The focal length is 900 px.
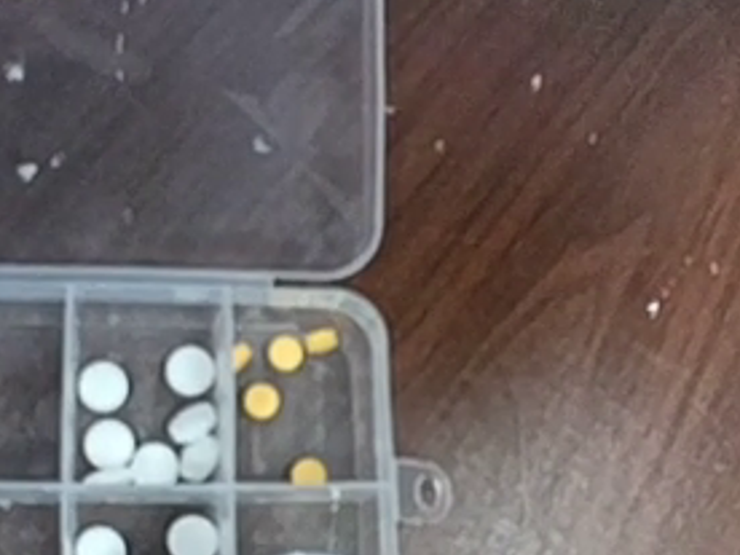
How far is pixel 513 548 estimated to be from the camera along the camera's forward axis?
15.8 centimetres

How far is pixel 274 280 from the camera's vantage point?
0.527ft

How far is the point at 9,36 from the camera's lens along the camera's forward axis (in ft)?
0.546

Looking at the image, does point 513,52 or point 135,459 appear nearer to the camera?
point 135,459

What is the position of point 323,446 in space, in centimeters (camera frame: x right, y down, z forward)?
(-0.8, 2.9, 15.4)

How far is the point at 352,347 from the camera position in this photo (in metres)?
0.158

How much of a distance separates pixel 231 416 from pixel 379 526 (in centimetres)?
3.1

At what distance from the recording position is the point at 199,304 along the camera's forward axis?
0.151m

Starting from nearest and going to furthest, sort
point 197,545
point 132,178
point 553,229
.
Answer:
point 197,545, point 132,178, point 553,229

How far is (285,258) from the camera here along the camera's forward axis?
6.50 inches

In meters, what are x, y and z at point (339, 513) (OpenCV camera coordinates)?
(-0.005, 0.040, 0.151)

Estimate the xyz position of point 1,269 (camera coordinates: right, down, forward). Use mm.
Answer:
(-60, -2, 140)

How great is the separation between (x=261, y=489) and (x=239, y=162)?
0.205 ft

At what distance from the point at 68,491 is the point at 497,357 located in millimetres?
83

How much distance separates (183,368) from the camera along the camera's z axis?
5.92 inches

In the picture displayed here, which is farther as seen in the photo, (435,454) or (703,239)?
(703,239)

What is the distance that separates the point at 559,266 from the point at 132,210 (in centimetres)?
8.4

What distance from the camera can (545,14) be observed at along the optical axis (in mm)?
204

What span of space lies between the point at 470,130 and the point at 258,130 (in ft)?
0.145

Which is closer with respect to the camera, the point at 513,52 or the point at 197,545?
the point at 197,545

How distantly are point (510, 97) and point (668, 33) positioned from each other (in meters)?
0.054

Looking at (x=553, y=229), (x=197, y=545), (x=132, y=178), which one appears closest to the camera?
(x=197, y=545)

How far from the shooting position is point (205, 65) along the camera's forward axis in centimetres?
17.5
